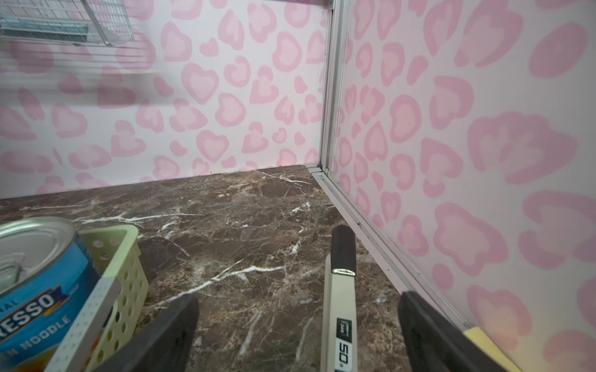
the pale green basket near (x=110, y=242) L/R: left
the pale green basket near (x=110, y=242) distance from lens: 21.7 cm
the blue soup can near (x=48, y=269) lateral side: left
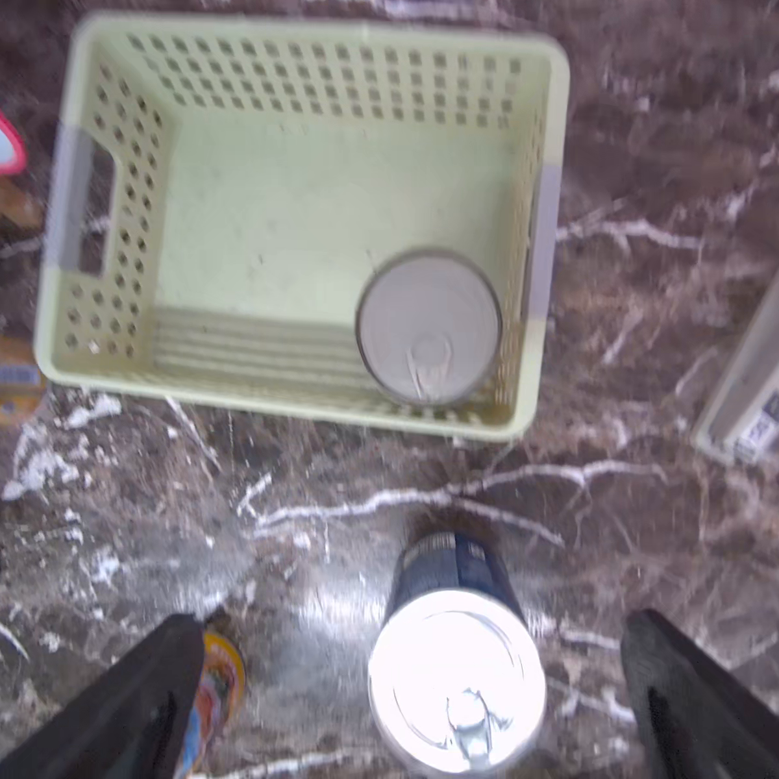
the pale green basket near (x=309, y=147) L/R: left
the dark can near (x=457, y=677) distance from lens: 21.5 cm
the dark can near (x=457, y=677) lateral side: right
